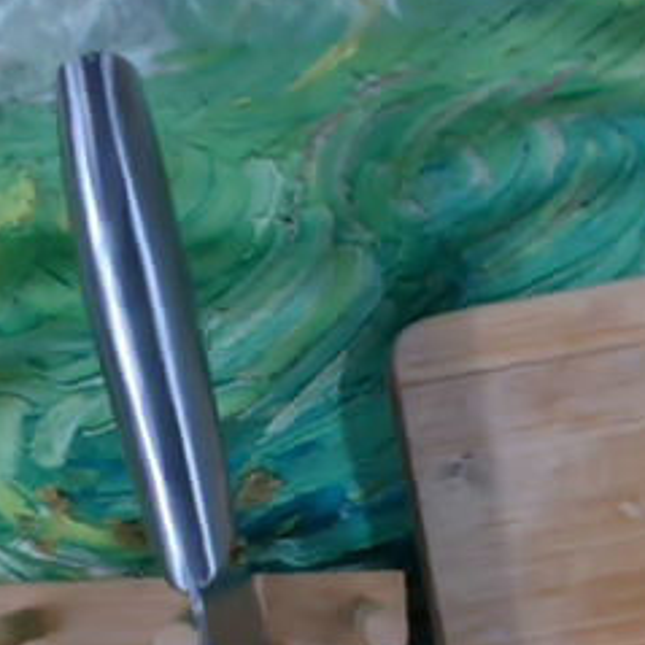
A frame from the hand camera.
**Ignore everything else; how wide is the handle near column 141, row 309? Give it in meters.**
approximately 0.021 metres

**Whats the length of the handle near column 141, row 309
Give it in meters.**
approximately 0.118 metres

